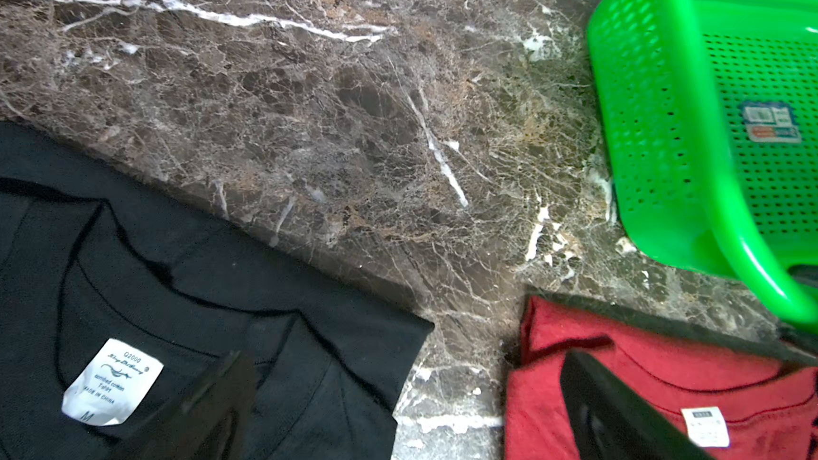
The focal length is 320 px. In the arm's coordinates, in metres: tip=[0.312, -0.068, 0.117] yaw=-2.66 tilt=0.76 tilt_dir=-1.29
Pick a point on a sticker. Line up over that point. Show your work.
Sticker: at (102, 398)
Going straight down, the gripper lands at: (379, 326)
Gap right in the image ≈ -0.131 m
Gap up in the image ≈ -0.026 m
Image right, in the arm's axes = (cos(yaw), sin(yaw)) = (cos(-2.66), sin(-2.66)) = (-0.886, -0.463)
Image up, in the arm's axes = (-sin(yaw), cos(yaw)) = (0.463, -0.886)
Move = gap right × image right + gap up × image up = -0.131 × (-0.886, -0.463) + (-0.026) × (0.463, -0.886) = (0.104, 0.084) m
New position = tip + move = (0.312, -0.068) + (0.104, 0.084) = (0.416, 0.016) m
Distance to move = √(0.104² + 0.084²) = 0.134 m
Lined up already (within 0.02 m)? 0.134 ≥ 0.02, so no
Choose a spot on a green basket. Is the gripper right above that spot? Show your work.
Green basket: at (728, 31)
Going straight down, the gripper lands at: (379, 326)
Gap right in the image ≈ 0.296 m
Gap up in the image ≈ 0.215 m
Image right, in the arm's axes = (cos(yaw), sin(yaw)) = (cos(-2.66), sin(-2.66)) = (-0.886, -0.463)
Image up, in the arm's axes = (-sin(yaw), cos(yaw)) = (0.463, -0.886)
Move = gap right × image right + gap up × image up = 0.296 × (-0.886, -0.463) + 0.215 × (0.463, -0.886) = (-0.163, -0.328) m
New position = tip + move = (0.312, -0.068) + (-0.163, -0.328) = (0.149, -0.396) m
Distance to move = √((-0.163)² + (-0.328)²) = 0.366 m
Lined up (within 0.02 m)? 0.366 ≥ 0.02, so no
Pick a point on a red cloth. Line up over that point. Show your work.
Red cloth: at (785, 410)
Going straight down, the gripper lands at: (379, 326)
Gap right in the image ≈ 0.264 m
Gap up in the image ≈ -0.054 m
Image right, in the arm's axes = (cos(yaw), sin(yaw)) = (cos(-2.66), sin(-2.66)) = (-0.886, -0.463)
Image up, in the arm's axes = (-sin(yaw), cos(yaw)) = (0.463, -0.886)
Move = gap right × image right + gap up × image up = 0.264 × (-0.886, -0.463) + (-0.054) × (0.463, -0.886) = (-0.259, -0.074) m
New position = tip + move = (0.312, -0.068) + (-0.259, -0.074) = (0.053, -0.142) m
Distance to move = √((-0.259)² + (-0.074)²) = 0.269 m
Lined up already (within 0.02 m)? 0.269 ≥ 0.02, so no
